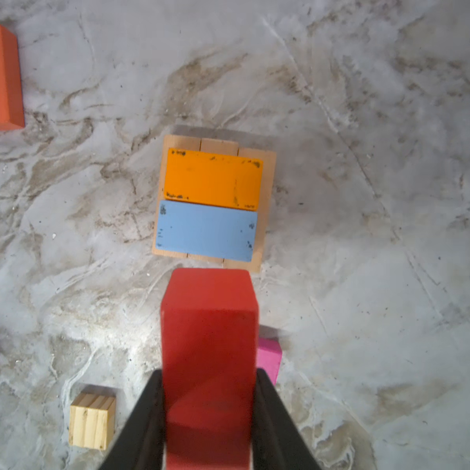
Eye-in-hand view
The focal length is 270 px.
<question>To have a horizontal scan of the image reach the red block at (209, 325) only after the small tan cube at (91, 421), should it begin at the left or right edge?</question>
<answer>left</answer>
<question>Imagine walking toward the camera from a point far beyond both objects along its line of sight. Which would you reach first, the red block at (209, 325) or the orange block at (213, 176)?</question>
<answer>the orange block</answer>
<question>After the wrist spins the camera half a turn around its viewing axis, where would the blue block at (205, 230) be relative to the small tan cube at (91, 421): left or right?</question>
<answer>left</answer>
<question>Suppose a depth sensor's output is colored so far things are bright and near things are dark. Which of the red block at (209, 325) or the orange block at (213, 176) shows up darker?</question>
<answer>the red block</answer>
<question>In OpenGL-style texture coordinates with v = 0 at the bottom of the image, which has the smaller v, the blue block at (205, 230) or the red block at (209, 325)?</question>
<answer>the red block</answer>
